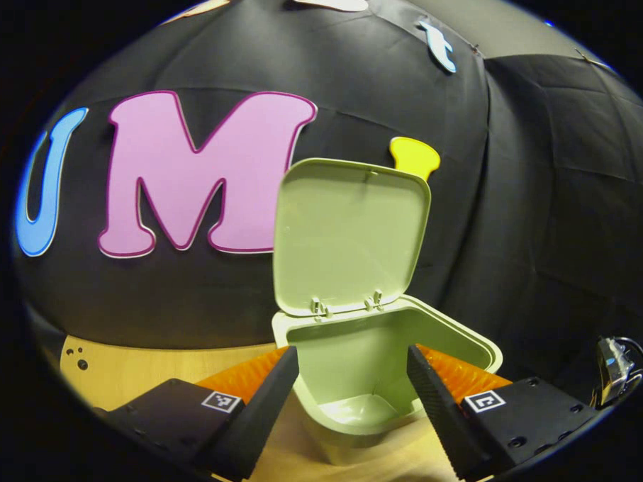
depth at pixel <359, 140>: 40 cm.
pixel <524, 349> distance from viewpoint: 47 cm.
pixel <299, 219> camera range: 22 cm.
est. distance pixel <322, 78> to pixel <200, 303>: 53 cm.
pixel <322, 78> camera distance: 33 cm.
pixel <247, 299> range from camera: 42 cm.
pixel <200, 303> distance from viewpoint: 38 cm.
